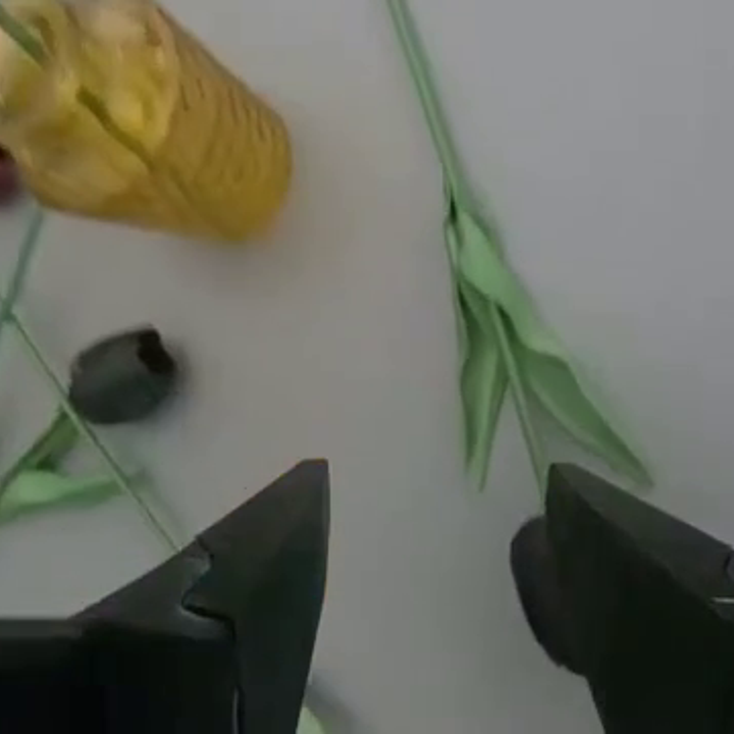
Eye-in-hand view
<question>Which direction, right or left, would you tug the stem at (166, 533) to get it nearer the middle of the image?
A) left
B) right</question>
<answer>B) right</answer>
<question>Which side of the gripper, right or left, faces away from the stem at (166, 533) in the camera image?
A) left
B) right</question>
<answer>B) right</answer>
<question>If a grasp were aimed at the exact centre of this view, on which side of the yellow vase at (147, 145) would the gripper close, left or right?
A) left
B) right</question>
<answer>B) right</answer>
